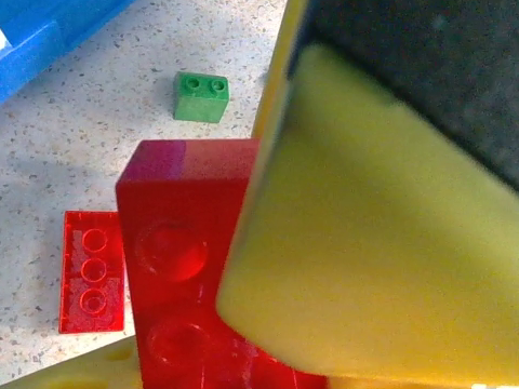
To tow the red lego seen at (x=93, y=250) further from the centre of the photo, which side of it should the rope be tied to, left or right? left
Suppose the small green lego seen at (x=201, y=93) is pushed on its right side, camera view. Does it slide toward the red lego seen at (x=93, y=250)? yes
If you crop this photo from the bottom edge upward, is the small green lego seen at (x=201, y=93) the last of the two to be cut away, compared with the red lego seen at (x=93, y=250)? yes
